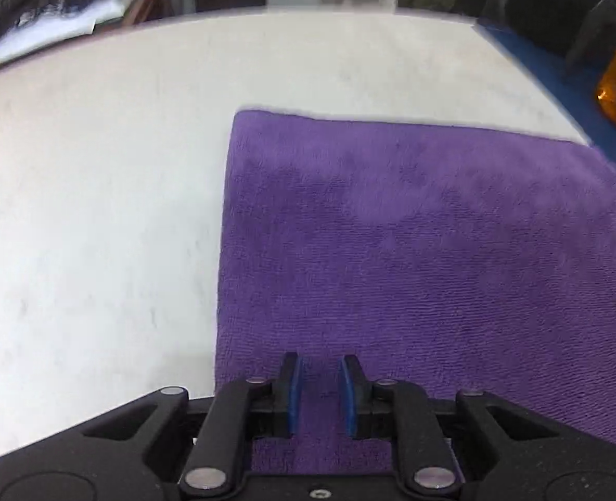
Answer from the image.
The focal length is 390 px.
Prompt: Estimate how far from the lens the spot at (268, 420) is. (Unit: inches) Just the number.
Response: 3.8

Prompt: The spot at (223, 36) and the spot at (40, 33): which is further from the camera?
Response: spot at (40, 33)

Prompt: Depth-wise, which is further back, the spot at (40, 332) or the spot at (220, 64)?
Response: spot at (220, 64)

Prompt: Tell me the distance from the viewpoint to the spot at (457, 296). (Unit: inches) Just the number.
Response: 7.4

